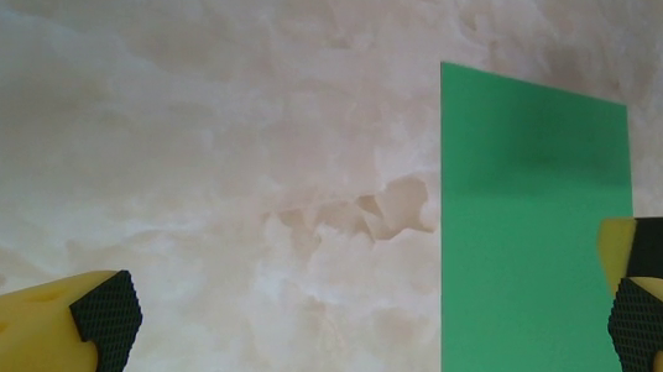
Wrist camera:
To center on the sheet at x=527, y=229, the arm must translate right.
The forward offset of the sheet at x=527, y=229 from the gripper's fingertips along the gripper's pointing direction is 15 cm.
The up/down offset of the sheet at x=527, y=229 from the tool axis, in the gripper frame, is 10 cm down.
